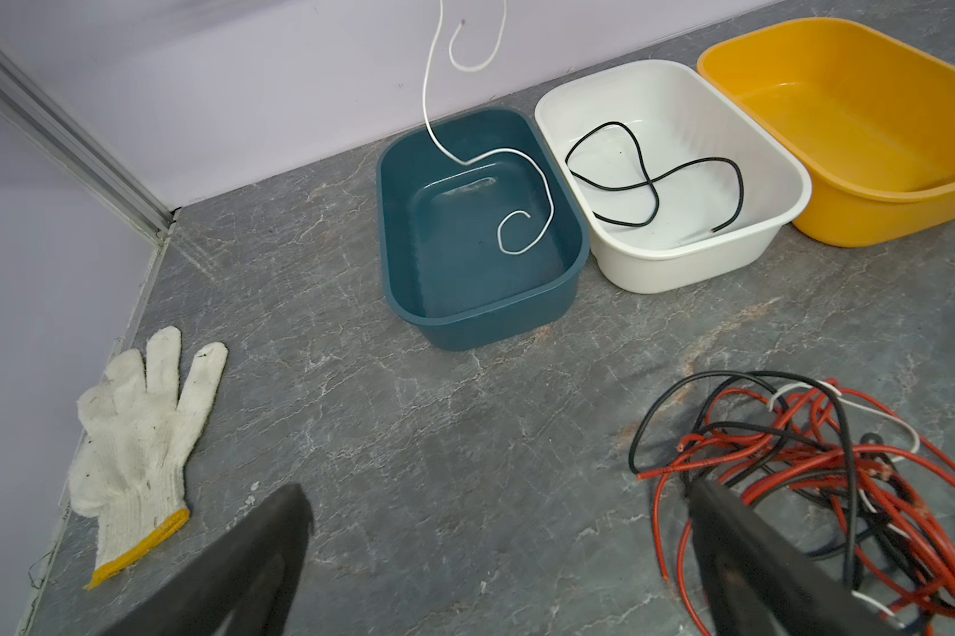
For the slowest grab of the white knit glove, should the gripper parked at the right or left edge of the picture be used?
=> Right
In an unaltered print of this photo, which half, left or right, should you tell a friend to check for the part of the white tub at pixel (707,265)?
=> Right
